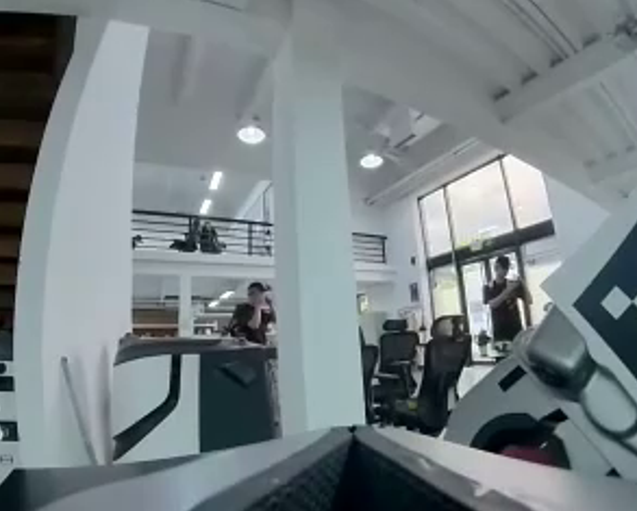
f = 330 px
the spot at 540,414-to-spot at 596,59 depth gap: 4 feet
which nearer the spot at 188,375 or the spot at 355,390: the spot at 355,390
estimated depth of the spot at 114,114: 6 feet
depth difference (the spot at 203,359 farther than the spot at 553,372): 4 feet
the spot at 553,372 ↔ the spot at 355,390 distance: 3 feet
